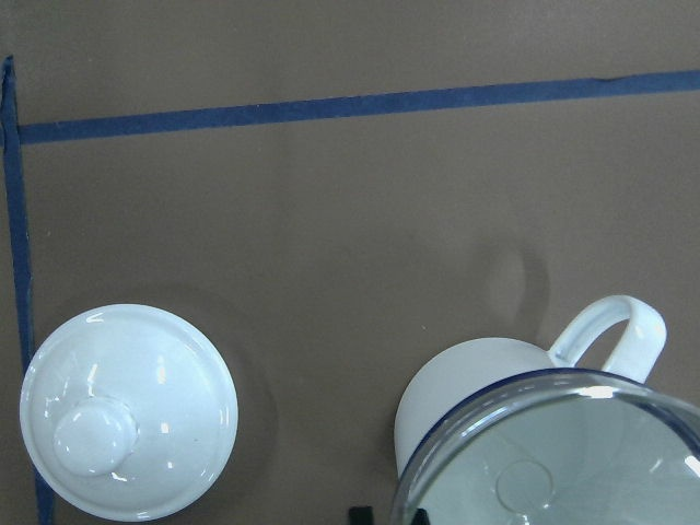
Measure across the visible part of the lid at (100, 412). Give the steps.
Actual span: about 10.3 cm
Edge pixels: (20, 412), (236, 412)
Span in pixels = 236 - 20 = 216 px
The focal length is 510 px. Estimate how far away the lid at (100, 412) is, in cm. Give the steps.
Depth = focal length * actual span / span in pixels = 510 * 10.3 / 216 = 24.3 cm
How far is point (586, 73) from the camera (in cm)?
24.6
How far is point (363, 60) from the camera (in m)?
0.249
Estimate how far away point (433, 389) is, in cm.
22.5
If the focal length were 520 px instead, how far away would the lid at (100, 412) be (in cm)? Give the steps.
Depth = focal length * actual span / span in pixels = 520 * 10.3 / 216 = 24.8 cm
